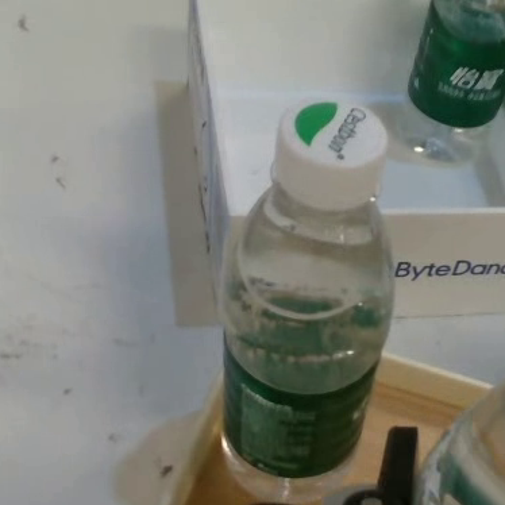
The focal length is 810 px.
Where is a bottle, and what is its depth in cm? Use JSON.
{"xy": [305, 290], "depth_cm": 25.5}
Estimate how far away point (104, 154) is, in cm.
48.3
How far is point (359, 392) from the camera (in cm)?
30.4
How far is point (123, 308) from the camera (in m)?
0.418
